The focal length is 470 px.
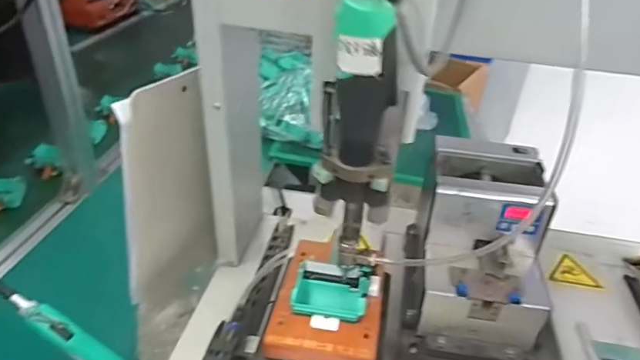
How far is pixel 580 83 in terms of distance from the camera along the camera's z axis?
107.7 centimetres

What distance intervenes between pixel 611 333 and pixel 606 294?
7.5cm

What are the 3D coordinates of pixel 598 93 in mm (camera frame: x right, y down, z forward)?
(642, -200, 1051)

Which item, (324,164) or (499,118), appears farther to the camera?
(499,118)

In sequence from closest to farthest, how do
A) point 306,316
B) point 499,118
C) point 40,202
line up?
point 306,316 → point 40,202 → point 499,118

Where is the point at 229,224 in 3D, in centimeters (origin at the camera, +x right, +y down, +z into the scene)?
(-11.1, 5.6, 59.0)

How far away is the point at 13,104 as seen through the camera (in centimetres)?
117.2

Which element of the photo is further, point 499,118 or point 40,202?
point 499,118

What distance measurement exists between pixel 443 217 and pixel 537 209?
0.10m

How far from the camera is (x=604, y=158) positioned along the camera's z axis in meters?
1.06

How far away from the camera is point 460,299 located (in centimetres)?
44.8

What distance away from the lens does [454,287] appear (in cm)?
45.1

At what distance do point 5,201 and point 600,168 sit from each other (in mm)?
1246

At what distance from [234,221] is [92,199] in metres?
0.45

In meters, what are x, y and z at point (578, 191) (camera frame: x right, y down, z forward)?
(0.638, 0.030, 1.120)

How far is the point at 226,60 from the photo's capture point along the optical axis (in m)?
0.48

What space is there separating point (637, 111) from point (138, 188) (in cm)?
102.5

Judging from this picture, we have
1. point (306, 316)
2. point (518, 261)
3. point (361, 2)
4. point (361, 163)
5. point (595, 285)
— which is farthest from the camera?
point (595, 285)

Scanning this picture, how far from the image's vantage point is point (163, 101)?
49.7 centimetres

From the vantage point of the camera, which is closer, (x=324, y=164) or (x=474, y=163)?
(x=324, y=164)

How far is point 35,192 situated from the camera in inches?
37.37

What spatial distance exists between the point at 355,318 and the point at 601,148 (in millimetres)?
915

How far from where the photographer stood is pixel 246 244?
658mm
